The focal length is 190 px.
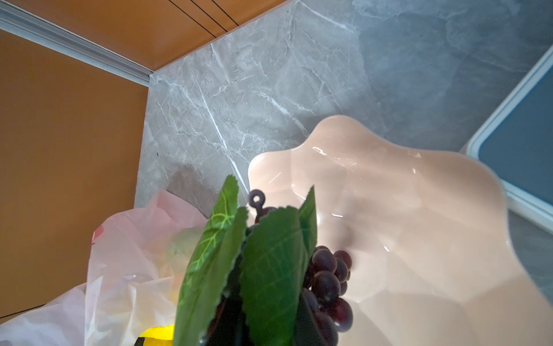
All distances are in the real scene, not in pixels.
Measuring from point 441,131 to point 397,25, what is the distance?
12.2 centimetres

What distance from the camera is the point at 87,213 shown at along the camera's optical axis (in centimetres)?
55.2

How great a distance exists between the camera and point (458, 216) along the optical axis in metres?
0.14

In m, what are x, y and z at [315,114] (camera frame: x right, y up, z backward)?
(0.060, 0.068, -0.259)

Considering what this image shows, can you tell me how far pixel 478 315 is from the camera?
0.425 ft

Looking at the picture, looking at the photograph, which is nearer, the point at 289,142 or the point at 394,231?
the point at 394,231

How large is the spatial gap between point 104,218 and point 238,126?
21.40 inches

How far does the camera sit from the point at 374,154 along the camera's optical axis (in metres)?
0.17

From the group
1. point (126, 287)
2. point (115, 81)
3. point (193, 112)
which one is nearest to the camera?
point (126, 287)

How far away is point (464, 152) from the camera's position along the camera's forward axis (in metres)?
0.13

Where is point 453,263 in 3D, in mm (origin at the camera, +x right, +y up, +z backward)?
(138, -67, -146)

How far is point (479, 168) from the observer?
4.63 inches

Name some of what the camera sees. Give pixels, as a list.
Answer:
- leaves (269, 263)
- white-rimmed grey box (524, 150)

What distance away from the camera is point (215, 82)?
39.6 centimetres

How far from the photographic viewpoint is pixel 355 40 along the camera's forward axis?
9.39 inches

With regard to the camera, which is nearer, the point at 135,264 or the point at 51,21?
the point at 135,264

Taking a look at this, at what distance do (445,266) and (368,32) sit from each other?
0.24 m

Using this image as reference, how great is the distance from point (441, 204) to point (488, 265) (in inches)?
1.63
